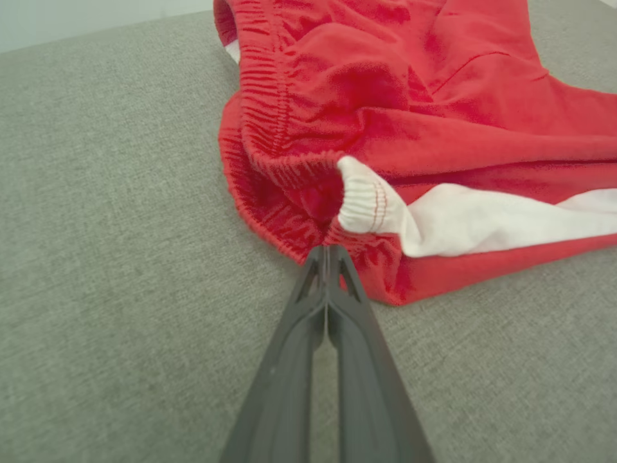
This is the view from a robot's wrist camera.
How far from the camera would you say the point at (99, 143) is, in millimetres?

About 144 mm from the camera.

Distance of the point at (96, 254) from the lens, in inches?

Roughly 4.5 in.

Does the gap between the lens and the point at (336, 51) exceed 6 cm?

Yes

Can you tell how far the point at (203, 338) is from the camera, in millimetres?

It's 103 mm away.

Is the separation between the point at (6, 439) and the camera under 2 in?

No

